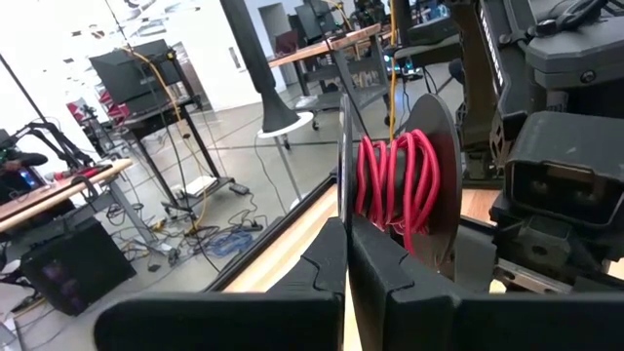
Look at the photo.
**Of pixel column 478, row 264 and pixel column 273, row 172, which is a longer way from the camera?
A) pixel column 478, row 264 B) pixel column 273, row 172**
B) pixel column 273, row 172

**Quick one: depth of pixel column 466, row 57?
A) 0.23m B) 0.89m C) 0.46m D) 0.12m**
C) 0.46m

**I need to know: is pixel column 89, row 251 over 3m from the camera?
A) Yes B) No**
B) No

**Compute the depth of pixel column 411, row 40 in camera coordinates.
A) 1.82m B) 0.99m**
B) 0.99m

**Depth to pixel column 158, row 279, please.
A) 2.13m B) 0.26m C) 1.06m D) 0.53m**
A) 2.13m

**Estimate how far pixel column 273, row 172 lies from pixel column 232, row 166 in the physical scene.
A) 1.10m B) 0.38m C) 0.55m D) 0.78m**
D) 0.78m

